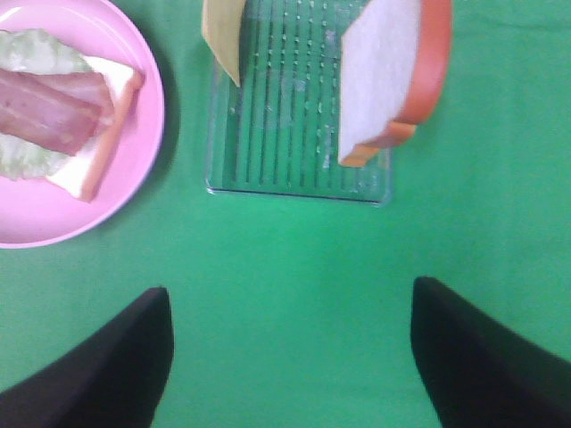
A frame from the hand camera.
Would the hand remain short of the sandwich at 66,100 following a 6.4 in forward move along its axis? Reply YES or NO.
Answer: YES
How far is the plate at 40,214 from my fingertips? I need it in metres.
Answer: approximately 0.290 m
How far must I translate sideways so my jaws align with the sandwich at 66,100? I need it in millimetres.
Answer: left by 156 mm
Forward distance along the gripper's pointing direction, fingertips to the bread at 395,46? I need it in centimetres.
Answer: approximately 17.2 cm
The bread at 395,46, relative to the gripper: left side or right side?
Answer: right
